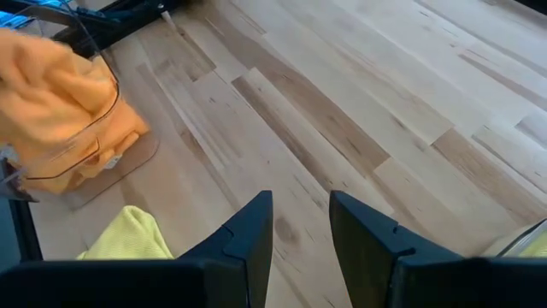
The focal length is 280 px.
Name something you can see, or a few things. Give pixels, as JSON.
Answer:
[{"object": "clear basket", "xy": [103, 128]}]

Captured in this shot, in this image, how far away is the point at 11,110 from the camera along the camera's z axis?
273 mm

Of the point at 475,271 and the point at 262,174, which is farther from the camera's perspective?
the point at 262,174

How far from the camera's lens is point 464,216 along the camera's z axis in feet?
0.955

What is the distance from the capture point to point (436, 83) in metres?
0.367

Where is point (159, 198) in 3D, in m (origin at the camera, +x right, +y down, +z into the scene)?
(-0.149, 0.055, 0.347)

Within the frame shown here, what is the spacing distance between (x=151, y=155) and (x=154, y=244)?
129 millimetres

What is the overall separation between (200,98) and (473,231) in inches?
14.86

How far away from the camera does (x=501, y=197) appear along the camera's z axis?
29.5 centimetres

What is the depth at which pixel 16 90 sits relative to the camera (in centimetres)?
27.1

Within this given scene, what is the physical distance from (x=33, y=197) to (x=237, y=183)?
27.9 centimetres

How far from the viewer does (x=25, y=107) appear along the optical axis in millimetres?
277

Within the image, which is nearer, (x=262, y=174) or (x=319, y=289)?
(x=319, y=289)

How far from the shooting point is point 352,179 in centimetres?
32.5

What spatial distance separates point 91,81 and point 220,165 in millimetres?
173

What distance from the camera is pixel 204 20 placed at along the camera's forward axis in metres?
0.484

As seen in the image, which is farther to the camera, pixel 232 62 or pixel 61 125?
pixel 232 62

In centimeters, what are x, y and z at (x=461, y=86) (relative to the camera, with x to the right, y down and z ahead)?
(24.1, -8.8, 35.9)
